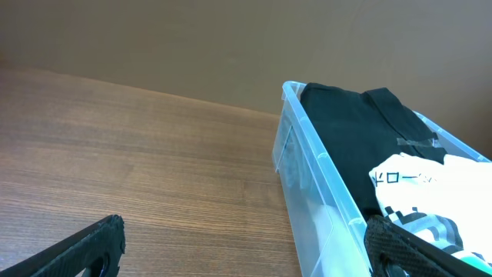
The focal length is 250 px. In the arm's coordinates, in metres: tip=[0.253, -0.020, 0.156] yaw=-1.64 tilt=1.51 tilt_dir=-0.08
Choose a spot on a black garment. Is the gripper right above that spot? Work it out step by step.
Black garment: pixel (361, 120)
Spot straight below the gripper: below the picture
Offset right in the picture ~ 0.173 m
Offset up in the picture ~ 0.251 m
Picture right, in the arm's axes = (cos(yaw), sin(yaw)) = (cos(-1.64), sin(-1.64)) = (-0.069, -0.998)
Picture up, in the arm's axes = (-sin(yaw), cos(yaw)) = (0.998, -0.069)
Move = offset right * picture right + offset up * picture up = 0.173 * (-0.069, -0.998) + 0.251 * (0.998, -0.069) = (0.239, -0.190) m
Target = tip + move = (0.253, -0.020) + (0.239, -0.190) = (0.492, -0.210) m
Length of the move = sqrt(0.239**2 + (-0.190)**2) = 0.305 m
Lined up (within 0.02 m)? 0.305 >= 0.02, so no
